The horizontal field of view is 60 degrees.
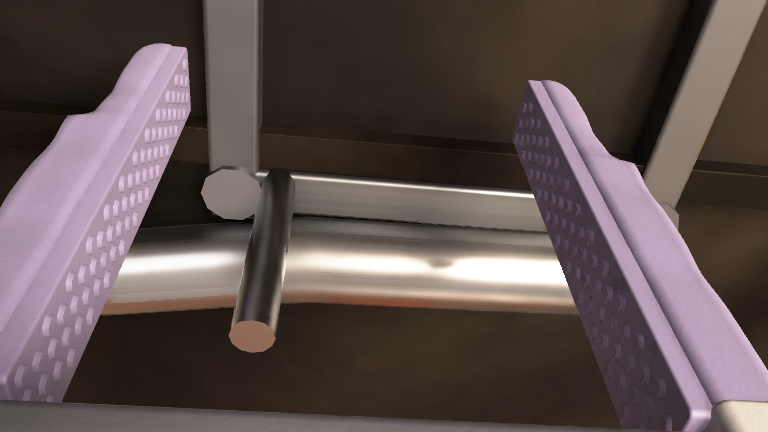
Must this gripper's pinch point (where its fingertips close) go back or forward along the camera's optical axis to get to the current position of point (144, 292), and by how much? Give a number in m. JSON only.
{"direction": "forward", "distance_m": 0.029}

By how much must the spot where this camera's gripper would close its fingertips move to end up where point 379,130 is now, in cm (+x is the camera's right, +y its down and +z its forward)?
(0.5, 0.5, 3.1)

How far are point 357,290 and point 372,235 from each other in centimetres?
1.7

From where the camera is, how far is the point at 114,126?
122 millimetres

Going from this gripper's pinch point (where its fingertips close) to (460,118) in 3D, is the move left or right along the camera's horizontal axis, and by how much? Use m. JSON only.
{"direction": "right", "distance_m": 0.029}

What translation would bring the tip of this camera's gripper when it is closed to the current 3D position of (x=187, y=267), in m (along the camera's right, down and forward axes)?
(-0.050, 0.045, 0.027)

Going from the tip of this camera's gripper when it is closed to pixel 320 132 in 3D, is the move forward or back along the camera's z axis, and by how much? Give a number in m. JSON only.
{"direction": "forward", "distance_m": 0.026}

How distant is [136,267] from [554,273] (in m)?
0.12

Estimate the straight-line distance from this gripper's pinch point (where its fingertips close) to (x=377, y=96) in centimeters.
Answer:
2.6

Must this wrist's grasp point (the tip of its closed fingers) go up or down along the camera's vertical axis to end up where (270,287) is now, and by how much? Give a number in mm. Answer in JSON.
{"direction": "down", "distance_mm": 46}

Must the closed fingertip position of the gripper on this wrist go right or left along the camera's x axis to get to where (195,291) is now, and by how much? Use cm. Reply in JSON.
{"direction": "left", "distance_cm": 4.8}

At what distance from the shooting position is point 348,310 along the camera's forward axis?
0.24 metres

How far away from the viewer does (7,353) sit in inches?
3.10

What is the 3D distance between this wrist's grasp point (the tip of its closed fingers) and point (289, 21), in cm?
3.1

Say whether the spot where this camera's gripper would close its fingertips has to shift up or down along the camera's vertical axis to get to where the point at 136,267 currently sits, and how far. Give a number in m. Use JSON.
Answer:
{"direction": "down", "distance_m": 0.045}

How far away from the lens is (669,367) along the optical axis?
0.09 m

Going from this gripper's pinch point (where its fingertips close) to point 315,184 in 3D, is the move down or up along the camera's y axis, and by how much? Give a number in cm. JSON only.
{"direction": "down", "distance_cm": 2.1}

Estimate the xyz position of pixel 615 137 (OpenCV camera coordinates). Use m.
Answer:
(0.069, -0.023, 0.200)

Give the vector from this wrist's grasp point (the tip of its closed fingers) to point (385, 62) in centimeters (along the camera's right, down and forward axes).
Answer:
(0.7, -1.2, 1.9)

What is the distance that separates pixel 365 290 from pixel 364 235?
1.6 cm
